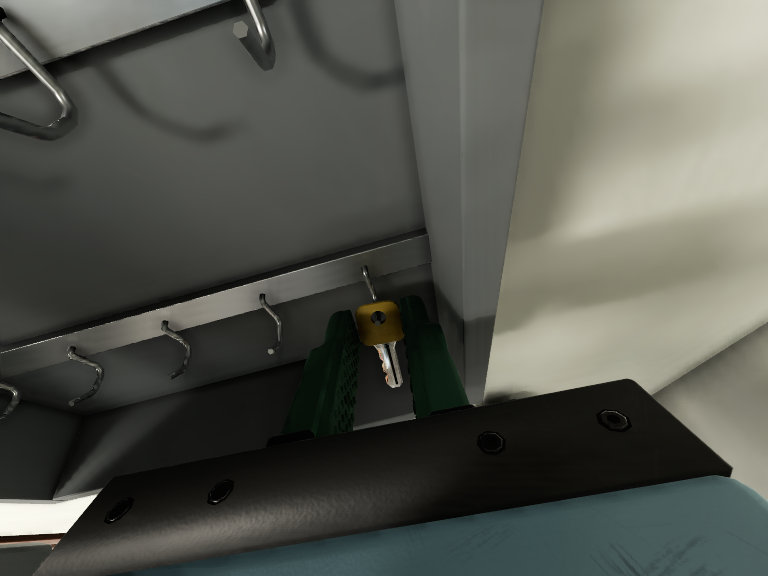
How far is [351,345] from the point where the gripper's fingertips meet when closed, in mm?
26

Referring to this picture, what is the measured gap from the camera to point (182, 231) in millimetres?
123

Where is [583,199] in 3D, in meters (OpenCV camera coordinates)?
(0.109, -0.048, 0.170)

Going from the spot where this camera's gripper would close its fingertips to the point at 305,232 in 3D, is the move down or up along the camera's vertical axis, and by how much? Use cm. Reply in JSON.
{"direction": "up", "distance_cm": 4.0}

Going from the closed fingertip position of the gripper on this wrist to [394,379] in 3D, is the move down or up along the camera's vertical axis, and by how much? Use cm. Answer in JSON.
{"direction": "down", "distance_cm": 3.2}

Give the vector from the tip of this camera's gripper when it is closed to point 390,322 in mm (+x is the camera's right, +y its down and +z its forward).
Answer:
(5, 0, -2)

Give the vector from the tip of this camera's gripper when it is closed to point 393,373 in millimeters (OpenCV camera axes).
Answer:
(7, 28, 10)

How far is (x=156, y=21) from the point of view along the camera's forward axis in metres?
0.07

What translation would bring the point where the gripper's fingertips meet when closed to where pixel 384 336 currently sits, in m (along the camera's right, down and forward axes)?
(0.002, 0.008, 0.001)

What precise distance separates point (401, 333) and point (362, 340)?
2.0 cm

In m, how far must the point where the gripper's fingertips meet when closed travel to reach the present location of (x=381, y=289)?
0.03

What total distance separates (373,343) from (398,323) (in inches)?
0.65

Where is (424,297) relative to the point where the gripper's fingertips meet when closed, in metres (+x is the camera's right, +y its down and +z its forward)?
(0.027, -0.010, 0.036)

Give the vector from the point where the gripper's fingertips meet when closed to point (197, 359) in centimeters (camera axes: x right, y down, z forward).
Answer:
(-11.8, 3.0, 4.8)

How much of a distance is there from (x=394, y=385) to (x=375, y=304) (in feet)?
0.16

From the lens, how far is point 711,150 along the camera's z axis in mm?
158

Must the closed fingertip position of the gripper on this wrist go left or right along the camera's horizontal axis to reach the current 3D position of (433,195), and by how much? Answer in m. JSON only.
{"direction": "right", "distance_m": 0.018}

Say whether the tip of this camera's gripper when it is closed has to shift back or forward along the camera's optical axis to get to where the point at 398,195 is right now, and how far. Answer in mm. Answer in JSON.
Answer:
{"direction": "back", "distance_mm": 25}

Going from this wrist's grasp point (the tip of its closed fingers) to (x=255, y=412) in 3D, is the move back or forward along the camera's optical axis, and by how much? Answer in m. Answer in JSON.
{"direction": "forward", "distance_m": 0.057}

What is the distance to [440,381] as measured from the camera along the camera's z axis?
8.8cm
